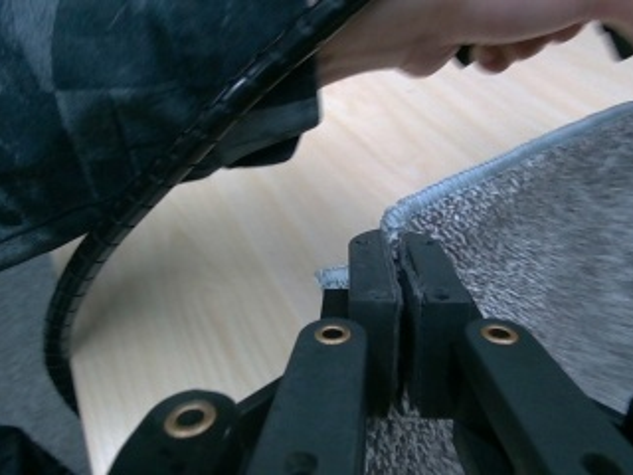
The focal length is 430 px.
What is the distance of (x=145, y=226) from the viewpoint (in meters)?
0.287

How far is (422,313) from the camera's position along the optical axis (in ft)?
0.250

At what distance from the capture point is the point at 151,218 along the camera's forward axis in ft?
0.961

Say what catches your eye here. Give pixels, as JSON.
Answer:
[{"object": "towel", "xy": [618, 248]}, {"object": "black cable", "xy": [103, 248]}]

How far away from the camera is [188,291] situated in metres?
0.251

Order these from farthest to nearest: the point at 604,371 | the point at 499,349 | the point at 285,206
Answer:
the point at 285,206 > the point at 604,371 > the point at 499,349

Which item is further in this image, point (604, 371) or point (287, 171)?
point (287, 171)

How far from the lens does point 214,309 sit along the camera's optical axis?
0.242 m

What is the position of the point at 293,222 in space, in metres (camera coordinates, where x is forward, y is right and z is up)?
(0.284, -0.014, 0.010)

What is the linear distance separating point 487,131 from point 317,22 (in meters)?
0.260

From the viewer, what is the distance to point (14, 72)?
0.141 m

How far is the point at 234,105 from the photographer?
133mm

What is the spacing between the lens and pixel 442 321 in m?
0.076

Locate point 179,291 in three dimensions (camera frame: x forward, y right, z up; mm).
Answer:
(252, -77, -31)

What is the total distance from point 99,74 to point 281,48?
0.197 ft

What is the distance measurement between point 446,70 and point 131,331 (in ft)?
1.168

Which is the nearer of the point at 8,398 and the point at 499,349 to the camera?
the point at 499,349

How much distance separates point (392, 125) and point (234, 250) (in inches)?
6.71
